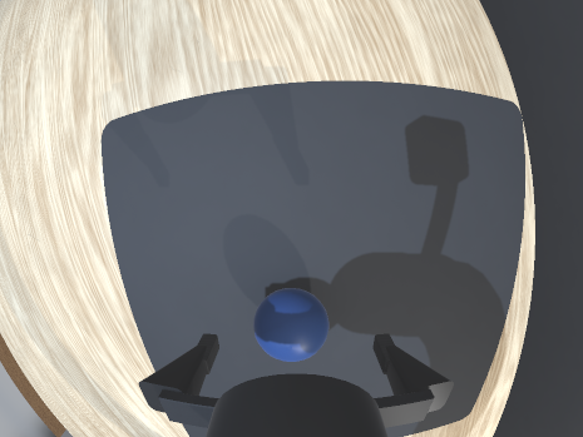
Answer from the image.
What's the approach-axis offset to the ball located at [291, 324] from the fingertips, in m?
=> That'd be 0.022 m.
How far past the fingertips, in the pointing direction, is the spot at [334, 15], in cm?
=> About 7.7 cm along the axis.
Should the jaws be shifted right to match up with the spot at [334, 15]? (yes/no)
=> Yes
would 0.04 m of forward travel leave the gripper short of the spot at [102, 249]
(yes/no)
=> Yes
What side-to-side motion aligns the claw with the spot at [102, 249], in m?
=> That's 0.190 m left.
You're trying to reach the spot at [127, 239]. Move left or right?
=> Hmm, left.
